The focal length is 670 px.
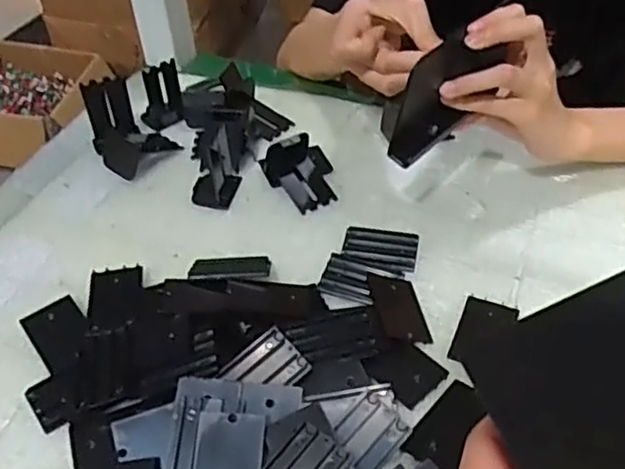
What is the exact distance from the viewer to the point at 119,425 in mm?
386

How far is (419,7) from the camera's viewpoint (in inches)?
18.89

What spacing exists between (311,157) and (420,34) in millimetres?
141

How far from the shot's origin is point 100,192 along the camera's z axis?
1.808 feet

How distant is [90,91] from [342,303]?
282 millimetres

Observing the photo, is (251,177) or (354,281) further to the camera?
(251,177)

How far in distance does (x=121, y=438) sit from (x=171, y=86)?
0.338 meters

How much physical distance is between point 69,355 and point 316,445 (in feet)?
0.576

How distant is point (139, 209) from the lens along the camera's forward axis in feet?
1.767

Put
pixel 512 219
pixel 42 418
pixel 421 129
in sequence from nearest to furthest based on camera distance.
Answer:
pixel 42 418 < pixel 421 129 < pixel 512 219

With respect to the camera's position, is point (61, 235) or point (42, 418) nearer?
point (42, 418)

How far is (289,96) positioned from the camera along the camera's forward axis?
2.093 ft

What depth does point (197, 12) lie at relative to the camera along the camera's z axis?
6.051 ft

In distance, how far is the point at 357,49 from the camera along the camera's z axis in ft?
1.489

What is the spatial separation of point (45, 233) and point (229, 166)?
15.1 centimetres

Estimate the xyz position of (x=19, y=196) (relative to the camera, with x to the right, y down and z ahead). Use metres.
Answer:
(-0.237, -0.031, 0.553)

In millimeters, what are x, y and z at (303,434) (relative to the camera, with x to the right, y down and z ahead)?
(-5, 109, 364)

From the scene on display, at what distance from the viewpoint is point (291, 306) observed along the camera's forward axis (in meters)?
0.439

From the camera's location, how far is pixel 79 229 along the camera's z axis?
52.4 cm

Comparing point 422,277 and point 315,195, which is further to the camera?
point 315,195

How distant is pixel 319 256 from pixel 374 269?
0.137ft

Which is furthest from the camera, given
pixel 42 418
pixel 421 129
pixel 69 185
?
pixel 69 185

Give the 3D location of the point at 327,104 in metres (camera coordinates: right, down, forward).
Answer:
(0.015, -0.122, 0.636)
